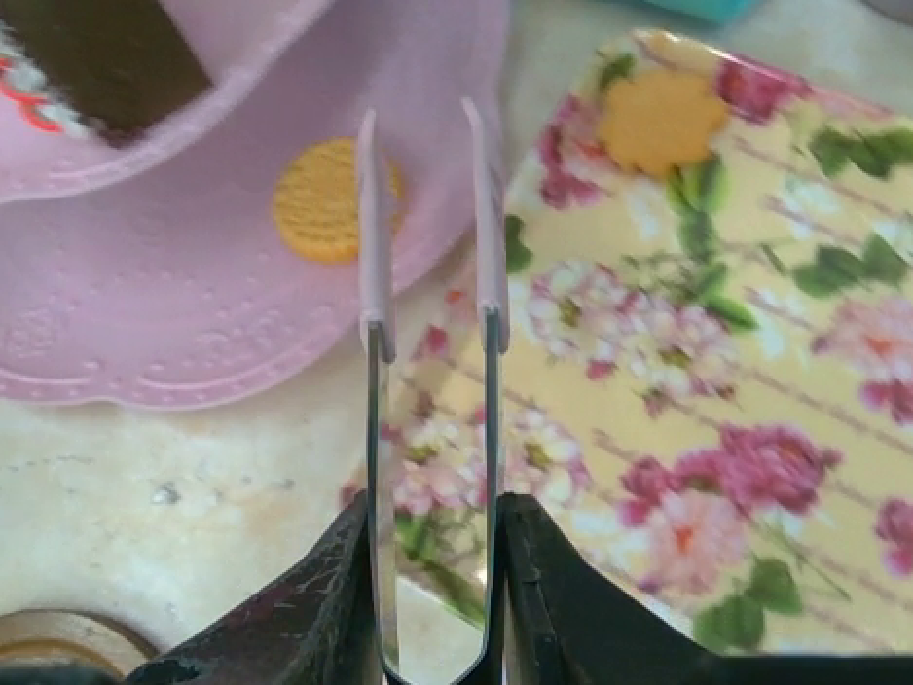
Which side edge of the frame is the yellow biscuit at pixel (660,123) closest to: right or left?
right
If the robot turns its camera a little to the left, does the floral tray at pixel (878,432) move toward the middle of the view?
no
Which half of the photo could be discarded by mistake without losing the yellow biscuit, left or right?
left
